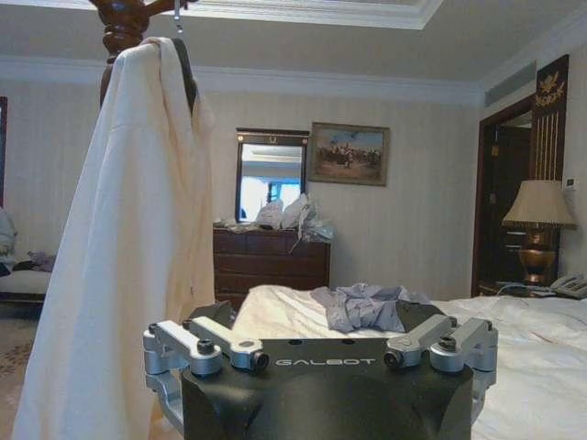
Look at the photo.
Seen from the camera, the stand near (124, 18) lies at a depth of two feet.
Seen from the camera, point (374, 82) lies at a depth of twelve feet.
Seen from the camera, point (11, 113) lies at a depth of twelve feet.
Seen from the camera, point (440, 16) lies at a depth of nine feet.
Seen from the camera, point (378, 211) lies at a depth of twelve feet.
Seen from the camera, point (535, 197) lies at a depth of eight feet.
